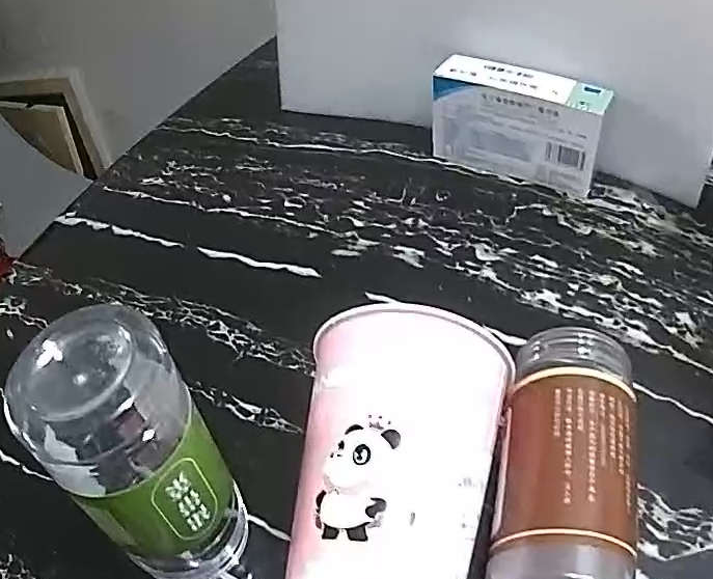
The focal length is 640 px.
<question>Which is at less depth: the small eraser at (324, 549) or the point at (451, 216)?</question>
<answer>I can't answer that: there isn't a small eraser in the photo.</answer>
<question>Can the camera see the pink panda cup right now? Yes or no?</question>
<answer>Yes</answer>
<question>Where in the image can you see the green label?</question>
<answer>(161, 503)</answer>
